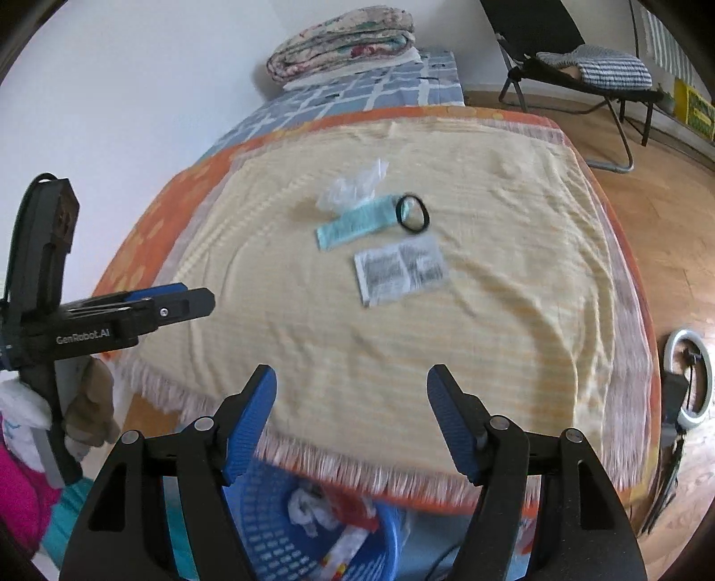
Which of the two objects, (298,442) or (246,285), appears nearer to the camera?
(298,442)

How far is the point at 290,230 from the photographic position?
0.314 m

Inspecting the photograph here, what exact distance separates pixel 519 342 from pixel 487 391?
0.044 meters

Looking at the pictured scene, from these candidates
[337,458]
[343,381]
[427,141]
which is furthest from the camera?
[427,141]

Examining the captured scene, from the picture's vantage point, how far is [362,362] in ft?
0.676

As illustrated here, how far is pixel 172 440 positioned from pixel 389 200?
27.5 cm

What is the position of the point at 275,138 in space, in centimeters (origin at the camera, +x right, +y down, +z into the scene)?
(-18.7, -38.6, 57.4)

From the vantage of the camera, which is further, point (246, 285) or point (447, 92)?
point (447, 92)

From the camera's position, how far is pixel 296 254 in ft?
0.945

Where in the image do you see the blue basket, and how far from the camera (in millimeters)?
(313, 532), 340 millimeters

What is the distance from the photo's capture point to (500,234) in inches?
9.09

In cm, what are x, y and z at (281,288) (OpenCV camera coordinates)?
(-7.0, -0.9, 26.8)

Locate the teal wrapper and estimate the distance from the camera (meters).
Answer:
[355, 224], 0.278 meters

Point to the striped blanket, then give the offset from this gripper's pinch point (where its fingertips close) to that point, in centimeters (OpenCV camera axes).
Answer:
[402, 322], offset (3.9, -1.7, 8.3)

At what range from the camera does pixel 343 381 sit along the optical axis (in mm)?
202

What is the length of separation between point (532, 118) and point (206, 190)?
71.9 cm

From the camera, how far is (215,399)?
0.733ft

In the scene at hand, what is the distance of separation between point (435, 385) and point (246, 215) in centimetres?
35.3

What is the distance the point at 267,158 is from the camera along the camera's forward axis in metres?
0.456

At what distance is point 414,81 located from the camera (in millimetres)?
645
